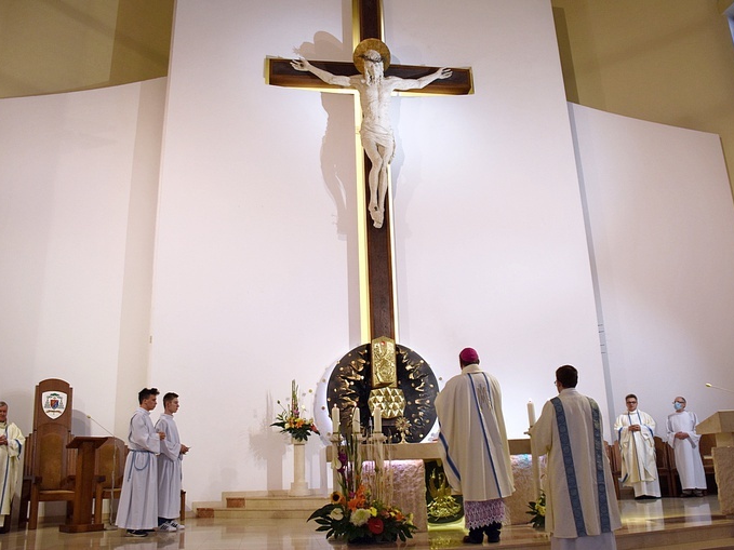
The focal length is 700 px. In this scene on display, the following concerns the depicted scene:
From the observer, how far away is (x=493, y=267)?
859 cm

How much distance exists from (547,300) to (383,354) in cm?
223

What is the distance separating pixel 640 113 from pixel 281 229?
5.91m

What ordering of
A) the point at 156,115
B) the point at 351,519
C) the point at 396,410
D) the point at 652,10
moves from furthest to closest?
the point at 652,10 → the point at 156,115 → the point at 396,410 → the point at 351,519

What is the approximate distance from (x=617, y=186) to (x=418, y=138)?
294 centimetres

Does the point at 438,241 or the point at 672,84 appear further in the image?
the point at 672,84

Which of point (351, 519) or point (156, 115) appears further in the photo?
point (156, 115)

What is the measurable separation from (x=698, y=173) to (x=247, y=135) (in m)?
6.34

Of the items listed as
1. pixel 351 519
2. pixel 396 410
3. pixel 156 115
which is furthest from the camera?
pixel 156 115

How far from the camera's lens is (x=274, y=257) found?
27.3 feet

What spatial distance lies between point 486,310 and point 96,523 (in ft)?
15.6

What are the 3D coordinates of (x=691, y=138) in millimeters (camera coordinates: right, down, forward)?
(4694, -1972, 10089)

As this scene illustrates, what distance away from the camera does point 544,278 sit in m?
8.59

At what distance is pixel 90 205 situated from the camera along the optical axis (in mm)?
8556

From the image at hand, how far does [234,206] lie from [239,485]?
3.17 m

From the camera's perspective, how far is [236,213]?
835cm

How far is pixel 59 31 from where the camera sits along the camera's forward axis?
9701 millimetres

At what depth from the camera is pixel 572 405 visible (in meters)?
4.18

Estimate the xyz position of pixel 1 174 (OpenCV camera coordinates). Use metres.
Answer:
(-4.31, -1.19, 8.41)

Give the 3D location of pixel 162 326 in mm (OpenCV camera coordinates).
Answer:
(-2245, 570, 7796)

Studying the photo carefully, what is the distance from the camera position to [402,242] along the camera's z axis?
859 centimetres

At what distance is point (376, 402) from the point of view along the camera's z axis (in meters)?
7.72

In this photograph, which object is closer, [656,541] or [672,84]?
[656,541]
